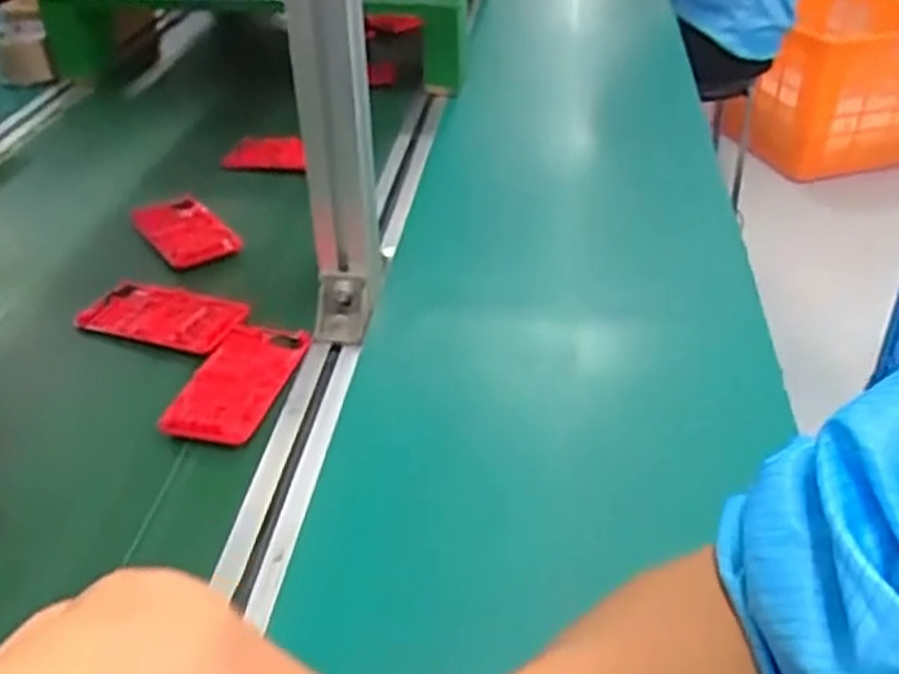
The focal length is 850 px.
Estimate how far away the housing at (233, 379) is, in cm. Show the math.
Edge pixels: (158, 429), (309, 334)
Actual span: about 12.2 cm
Span in pixels = sqrt((309 - 158)^2 + (429 - 334)^2) = 178 px
Distance = focal length * actual span / span in pixels = 850 * 12.2 / 178 = 58.3 cm
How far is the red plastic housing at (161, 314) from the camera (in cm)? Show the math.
Edge pixels: (74, 325), (249, 307)
Actual span: about 13.3 cm
Span in pixels = sqrt((249 - 74)^2 + (325 - 307)^2) = 176 px
Distance = focal length * actual span / span in pixels = 850 * 13.3 / 176 = 64.2 cm
